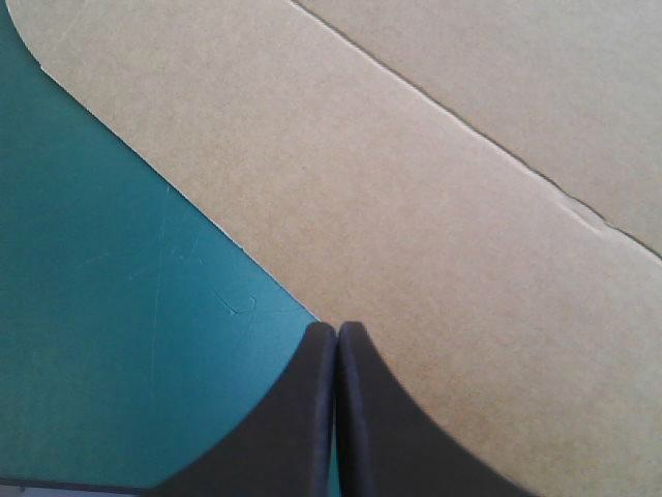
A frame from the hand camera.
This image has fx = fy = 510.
From the camera's viewpoint, the closer of pixel <378, 416> and pixel <69, 278> is pixel <378, 416>.
Given pixel <278, 480> and pixel <22, 320>, the farther one from the lens is pixel <22, 320>.
The Euclidean distance from pixel <421, 483> to pixel <250, 266> measures 16.9 cm.
